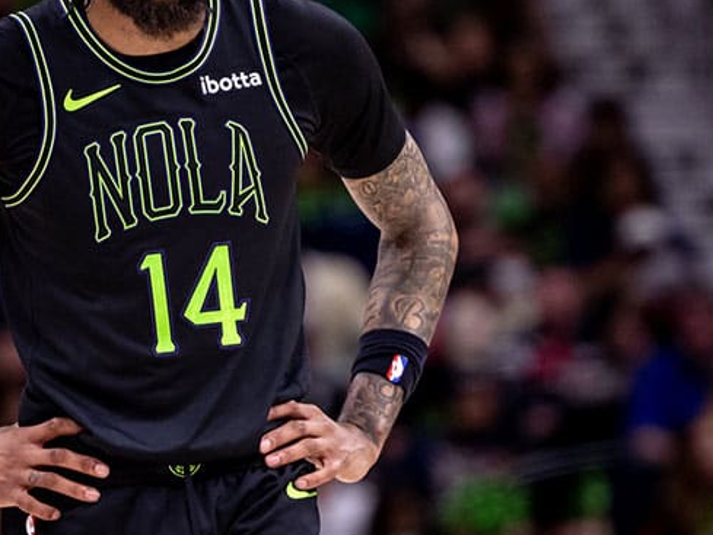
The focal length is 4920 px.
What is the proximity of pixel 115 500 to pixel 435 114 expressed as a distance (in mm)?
21817

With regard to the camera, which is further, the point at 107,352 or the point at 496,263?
the point at 496,263

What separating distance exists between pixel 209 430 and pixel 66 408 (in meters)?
0.28

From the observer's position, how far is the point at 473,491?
25344mm

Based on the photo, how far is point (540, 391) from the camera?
1057 inches

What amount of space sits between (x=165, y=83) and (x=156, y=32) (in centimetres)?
10

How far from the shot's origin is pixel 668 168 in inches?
1370

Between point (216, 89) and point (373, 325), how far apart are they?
3.31 ft

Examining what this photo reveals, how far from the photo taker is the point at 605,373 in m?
27.4

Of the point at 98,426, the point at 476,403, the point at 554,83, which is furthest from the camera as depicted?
the point at 554,83

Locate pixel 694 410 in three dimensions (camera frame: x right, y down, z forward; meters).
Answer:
(1.84, 0.78, 26.84)

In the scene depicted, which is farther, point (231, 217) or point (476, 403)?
point (476, 403)

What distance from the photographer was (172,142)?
9447mm

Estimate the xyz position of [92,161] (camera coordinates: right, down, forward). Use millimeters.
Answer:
(-502, -203, 9389)

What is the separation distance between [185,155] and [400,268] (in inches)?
46.7

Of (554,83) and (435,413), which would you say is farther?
(554,83)

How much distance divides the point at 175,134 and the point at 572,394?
57.5ft

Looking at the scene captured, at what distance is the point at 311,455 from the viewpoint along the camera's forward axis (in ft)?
31.2

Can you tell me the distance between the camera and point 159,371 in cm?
928

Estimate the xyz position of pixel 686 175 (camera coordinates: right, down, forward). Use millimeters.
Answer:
(2327, -648, 34726)

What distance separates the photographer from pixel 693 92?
36243 mm

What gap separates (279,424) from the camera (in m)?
9.50

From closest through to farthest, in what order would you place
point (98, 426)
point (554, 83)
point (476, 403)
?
1. point (98, 426)
2. point (476, 403)
3. point (554, 83)
